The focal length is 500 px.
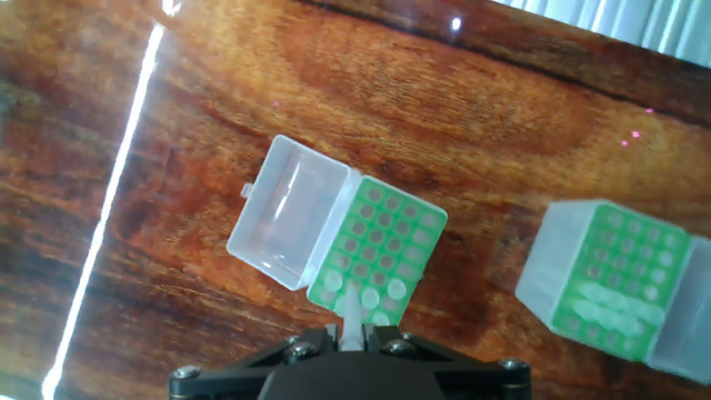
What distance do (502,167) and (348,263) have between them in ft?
0.60

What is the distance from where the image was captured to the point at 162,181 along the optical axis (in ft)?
1.55

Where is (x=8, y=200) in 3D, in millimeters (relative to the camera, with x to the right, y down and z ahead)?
(-331, 5, 476)

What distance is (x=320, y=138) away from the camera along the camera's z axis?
1.516 feet

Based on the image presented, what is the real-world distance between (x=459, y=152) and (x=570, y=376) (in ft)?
0.74

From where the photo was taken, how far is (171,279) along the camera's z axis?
18.66 inches

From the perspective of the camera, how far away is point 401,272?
0.37m

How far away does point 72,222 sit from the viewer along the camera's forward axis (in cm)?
47.5

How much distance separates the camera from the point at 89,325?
1.564 ft

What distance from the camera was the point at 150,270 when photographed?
474 mm

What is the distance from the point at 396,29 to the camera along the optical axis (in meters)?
0.46

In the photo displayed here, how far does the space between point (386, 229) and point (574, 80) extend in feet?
0.77

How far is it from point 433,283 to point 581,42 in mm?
255

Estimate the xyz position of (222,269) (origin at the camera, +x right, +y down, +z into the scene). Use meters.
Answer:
(-0.128, 0.070, 0.472)

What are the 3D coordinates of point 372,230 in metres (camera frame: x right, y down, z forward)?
(0.010, 0.025, 0.363)

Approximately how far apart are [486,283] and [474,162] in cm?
11.1

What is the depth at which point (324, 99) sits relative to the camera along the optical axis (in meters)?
0.46

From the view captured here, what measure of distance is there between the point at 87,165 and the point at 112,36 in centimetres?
12.3
